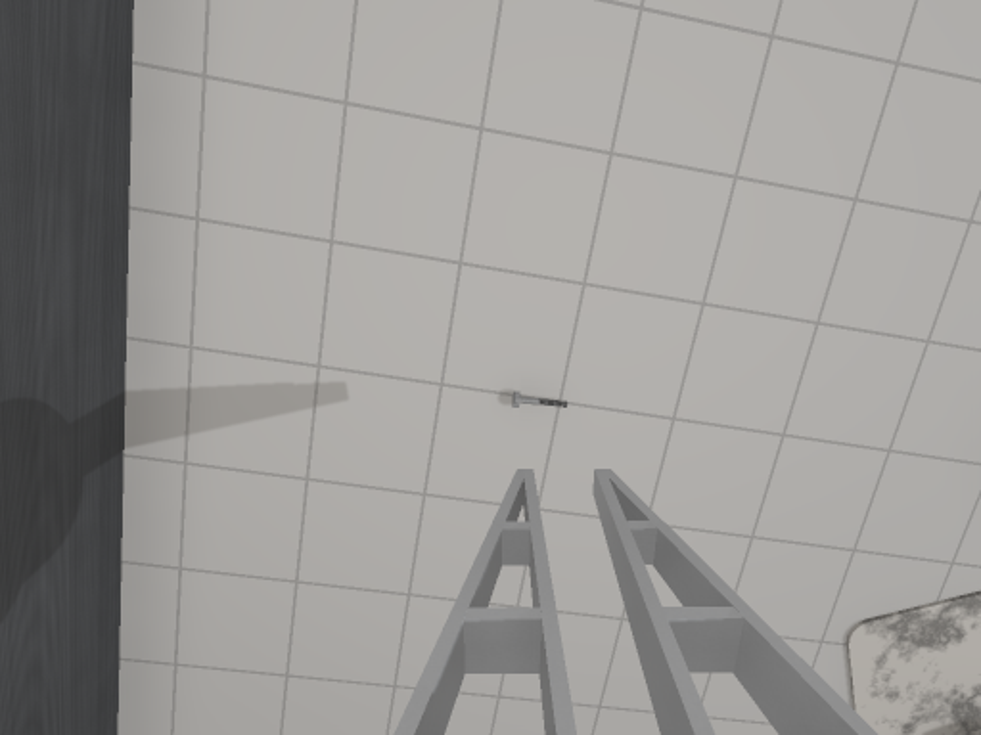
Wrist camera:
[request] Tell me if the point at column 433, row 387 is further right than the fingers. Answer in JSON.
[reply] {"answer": false}
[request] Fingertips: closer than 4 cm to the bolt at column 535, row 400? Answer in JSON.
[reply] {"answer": false}
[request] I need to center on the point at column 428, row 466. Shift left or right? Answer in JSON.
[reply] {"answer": "left"}
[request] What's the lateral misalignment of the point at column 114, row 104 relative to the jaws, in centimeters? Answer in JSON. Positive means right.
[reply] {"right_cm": -15.7}
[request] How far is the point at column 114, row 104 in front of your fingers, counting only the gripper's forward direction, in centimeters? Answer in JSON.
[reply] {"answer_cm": 8.7}
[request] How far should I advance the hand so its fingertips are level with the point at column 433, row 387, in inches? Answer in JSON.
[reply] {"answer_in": 3.6}
